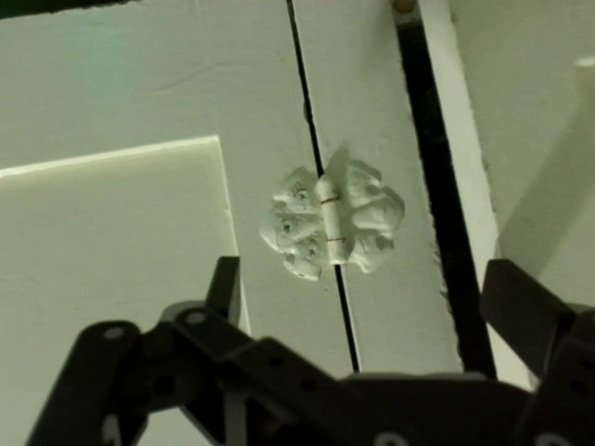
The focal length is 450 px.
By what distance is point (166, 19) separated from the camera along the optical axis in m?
0.210

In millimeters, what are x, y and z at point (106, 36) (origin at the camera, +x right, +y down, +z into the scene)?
(-89, -87, 208)

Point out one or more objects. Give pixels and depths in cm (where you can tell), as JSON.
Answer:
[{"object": "door", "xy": [545, 148]}, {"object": "painted hinge", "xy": [334, 223], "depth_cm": 20.1}]

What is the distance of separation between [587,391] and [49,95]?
0.223 m

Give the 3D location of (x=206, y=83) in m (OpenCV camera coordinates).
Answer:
(-0.042, -0.065, 0.209)

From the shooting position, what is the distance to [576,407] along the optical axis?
8.0 centimetres

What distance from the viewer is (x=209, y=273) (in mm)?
205

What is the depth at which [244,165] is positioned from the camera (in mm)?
206

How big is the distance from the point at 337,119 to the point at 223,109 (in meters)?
0.053

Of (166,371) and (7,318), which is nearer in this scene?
(166,371)

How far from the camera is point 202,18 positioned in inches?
8.32

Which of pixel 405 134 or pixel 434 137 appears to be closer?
pixel 405 134

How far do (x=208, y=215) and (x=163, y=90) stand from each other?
61mm

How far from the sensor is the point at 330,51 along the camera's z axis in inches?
8.39

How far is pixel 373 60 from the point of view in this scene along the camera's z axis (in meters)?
0.213

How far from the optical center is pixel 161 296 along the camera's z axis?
203mm

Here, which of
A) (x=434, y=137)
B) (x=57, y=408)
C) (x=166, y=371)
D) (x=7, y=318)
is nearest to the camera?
(x=57, y=408)

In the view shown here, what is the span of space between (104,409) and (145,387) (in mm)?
28
